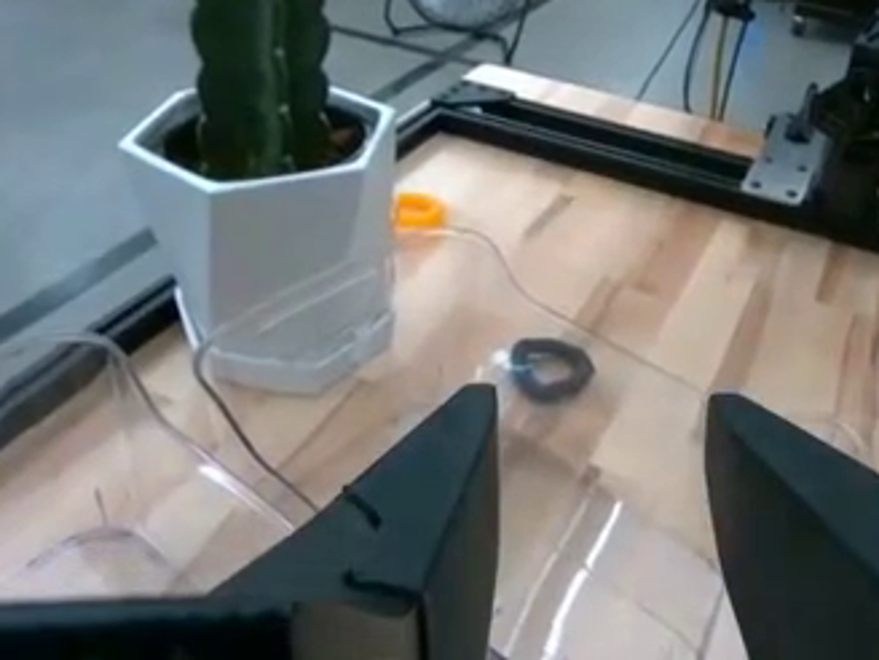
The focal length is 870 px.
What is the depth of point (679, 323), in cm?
59.0
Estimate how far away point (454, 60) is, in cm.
329.3
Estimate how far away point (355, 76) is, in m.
3.110
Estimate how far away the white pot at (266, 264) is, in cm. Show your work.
Real size: about 12.3 cm
Edge pixels: (159, 242), (389, 242)
Size in pixels = 389 - 159 = 230 px
Depth = focal length * real size / size in pixels = 870 * 12.3 / 230 = 46.5 cm
